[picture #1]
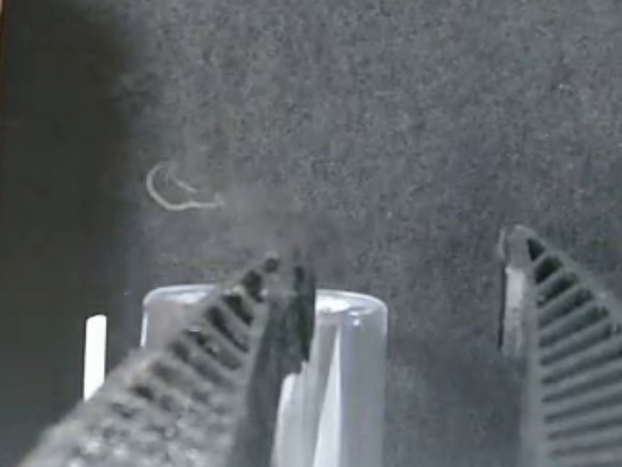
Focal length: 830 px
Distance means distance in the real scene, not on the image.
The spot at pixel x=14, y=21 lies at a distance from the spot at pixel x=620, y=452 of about 0.16 m.
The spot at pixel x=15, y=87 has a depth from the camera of 0.19 m.
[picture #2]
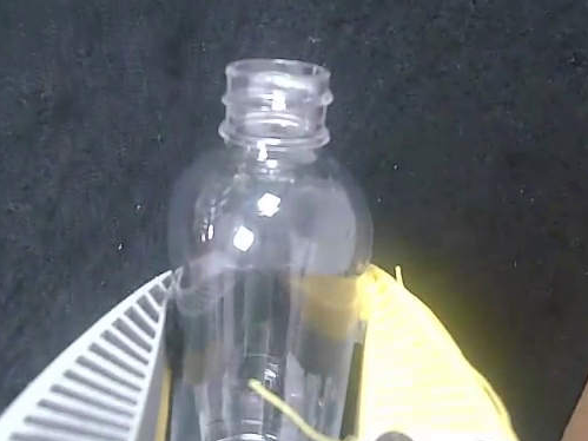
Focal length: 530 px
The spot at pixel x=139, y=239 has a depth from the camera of 0.17 m.
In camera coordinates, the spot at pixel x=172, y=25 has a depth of 0.18 m.
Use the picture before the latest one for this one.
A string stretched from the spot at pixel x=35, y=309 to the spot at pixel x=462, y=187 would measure 0.09 m.
